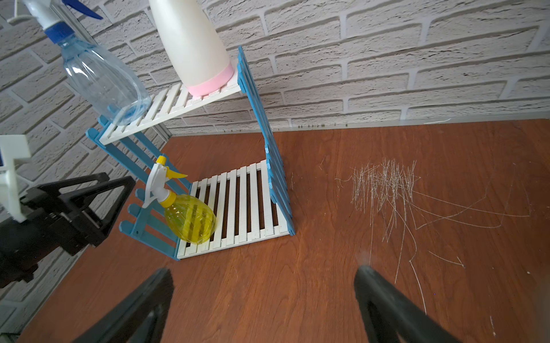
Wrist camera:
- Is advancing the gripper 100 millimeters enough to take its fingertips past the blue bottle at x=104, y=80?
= No.
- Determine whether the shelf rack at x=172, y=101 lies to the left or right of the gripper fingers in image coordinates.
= left
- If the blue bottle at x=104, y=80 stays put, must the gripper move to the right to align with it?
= No.
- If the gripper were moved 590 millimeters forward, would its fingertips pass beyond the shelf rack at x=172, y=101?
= Yes.
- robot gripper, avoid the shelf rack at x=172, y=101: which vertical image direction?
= down
